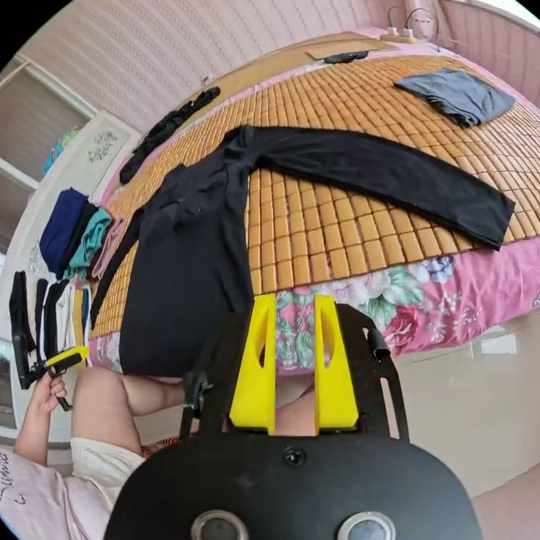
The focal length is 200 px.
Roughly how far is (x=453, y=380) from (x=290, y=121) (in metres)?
0.890

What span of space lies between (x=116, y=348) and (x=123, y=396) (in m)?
0.130

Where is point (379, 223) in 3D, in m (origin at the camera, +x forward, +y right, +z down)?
(0.236, 0.137, -0.063)

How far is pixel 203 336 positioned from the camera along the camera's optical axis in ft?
0.990

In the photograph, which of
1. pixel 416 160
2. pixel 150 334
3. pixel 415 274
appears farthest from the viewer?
pixel 150 334

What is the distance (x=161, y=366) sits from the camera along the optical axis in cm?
35.4

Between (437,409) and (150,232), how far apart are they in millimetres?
1015

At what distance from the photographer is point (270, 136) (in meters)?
0.413

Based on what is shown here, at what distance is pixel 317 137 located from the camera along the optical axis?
345mm

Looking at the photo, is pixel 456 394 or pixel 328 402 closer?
pixel 328 402

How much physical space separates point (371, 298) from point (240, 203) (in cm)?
26.3

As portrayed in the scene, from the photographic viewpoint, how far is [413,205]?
0.216 metres

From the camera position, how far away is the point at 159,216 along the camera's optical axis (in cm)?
49.5

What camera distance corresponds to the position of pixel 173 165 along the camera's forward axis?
0.656m

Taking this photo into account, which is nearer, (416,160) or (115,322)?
(416,160)

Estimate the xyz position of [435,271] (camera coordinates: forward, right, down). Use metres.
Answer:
(0.187, 0.188, -0.004)

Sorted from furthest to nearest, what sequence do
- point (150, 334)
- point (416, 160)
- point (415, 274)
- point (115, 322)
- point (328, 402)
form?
point (115, 322) > point (150, 334) > point (416, 160) > point (415, 274) > point (328, 402)

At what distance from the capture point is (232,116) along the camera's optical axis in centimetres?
61.0

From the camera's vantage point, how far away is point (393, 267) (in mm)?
213

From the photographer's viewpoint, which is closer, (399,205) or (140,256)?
(399,205)

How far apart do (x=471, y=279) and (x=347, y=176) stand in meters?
0.219

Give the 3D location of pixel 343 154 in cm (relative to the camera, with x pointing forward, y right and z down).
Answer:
(30.0, 11.6, -19.6)

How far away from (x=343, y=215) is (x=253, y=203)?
16.0cm
